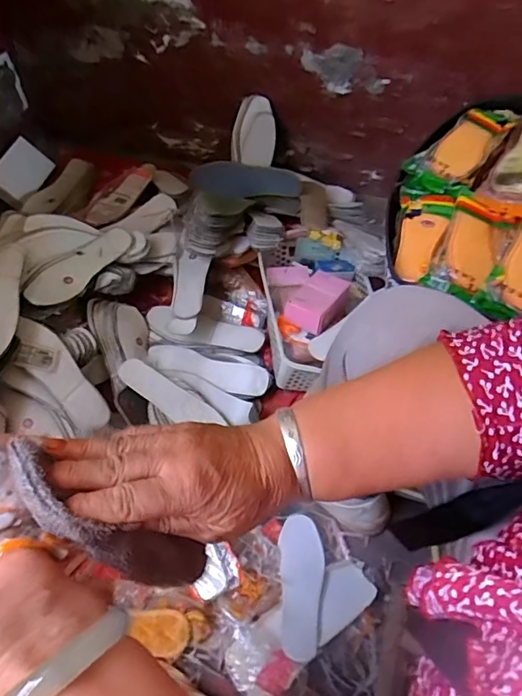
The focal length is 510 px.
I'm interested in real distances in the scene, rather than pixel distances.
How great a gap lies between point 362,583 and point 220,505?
530mm

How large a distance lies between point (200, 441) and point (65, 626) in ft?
0.380

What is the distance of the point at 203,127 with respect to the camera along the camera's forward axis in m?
1.134

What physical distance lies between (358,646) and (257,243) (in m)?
0.632

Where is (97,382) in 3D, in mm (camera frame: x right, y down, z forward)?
(-289, 59, 879)

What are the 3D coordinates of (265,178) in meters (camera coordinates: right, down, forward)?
(0.009, -0.352, 1.027)

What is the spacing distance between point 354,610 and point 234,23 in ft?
3.318

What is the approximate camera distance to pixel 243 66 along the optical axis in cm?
98.6

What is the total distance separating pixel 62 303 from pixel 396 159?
741mm

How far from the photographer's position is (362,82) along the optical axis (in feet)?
3.163

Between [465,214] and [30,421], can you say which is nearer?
[465,214]

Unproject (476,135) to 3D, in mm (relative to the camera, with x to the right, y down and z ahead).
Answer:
(324, -323, 767)

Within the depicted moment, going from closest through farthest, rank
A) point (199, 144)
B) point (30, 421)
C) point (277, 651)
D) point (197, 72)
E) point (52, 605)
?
1. point (52, 605)
2. point (277, 651)
3. point (30, 421)
4. point (197, 72)
5. point (199, 144)

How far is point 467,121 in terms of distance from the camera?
78.2 cm

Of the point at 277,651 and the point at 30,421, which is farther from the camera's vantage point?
the point at 30,421

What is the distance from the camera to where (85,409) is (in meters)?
0.794

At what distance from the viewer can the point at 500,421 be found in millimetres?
336

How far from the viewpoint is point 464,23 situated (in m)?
0.808

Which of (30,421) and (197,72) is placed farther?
(197,72)

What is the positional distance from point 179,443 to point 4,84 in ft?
3.839

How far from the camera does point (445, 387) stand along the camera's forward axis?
13.54 inches

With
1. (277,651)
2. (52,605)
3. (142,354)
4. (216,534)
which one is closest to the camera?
(52,605)

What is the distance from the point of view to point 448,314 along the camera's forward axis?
1.391ft
